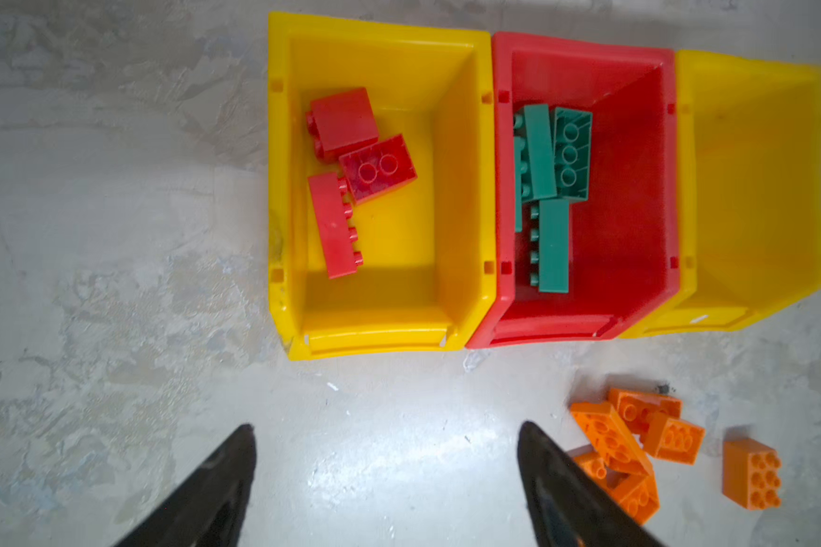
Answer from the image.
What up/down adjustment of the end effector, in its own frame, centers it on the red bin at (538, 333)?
down by 6.2 cm

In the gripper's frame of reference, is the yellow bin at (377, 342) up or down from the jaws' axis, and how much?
down by 5.4 cm

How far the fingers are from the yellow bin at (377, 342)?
11.6 cm

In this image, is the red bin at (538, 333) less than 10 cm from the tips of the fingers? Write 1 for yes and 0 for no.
0

